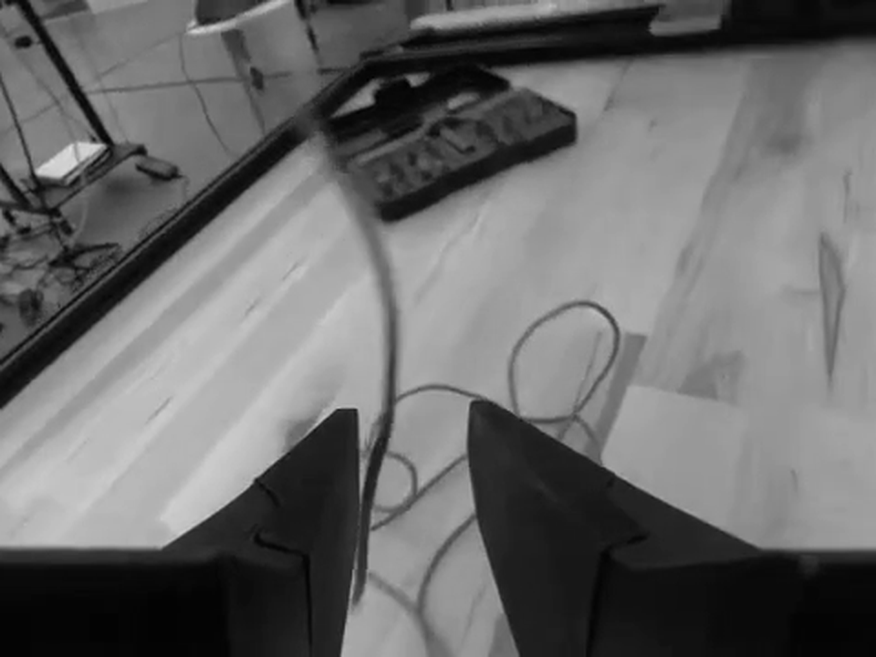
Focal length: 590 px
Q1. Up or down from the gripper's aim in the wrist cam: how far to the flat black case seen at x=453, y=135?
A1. 44 millimeters up

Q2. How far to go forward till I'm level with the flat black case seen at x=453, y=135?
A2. 371 millimeters

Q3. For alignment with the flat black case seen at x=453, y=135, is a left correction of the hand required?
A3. No

